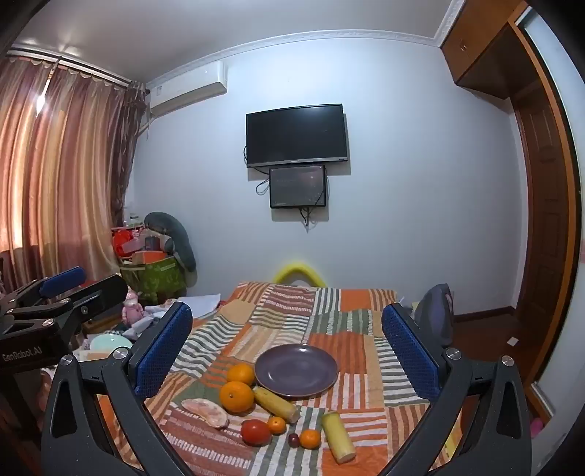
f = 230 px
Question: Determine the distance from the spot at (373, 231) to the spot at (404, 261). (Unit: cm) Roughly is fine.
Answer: about 33 centimeters

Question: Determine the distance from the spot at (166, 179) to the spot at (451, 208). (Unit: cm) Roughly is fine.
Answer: about 241 centimeters

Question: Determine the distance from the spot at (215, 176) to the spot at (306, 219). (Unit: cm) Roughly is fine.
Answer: about 82 centimeters

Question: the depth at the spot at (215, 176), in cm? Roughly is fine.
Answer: about 172 centimeters

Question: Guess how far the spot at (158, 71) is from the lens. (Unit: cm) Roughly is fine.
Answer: about 154 centimeters

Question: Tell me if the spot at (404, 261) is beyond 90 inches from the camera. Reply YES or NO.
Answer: NO

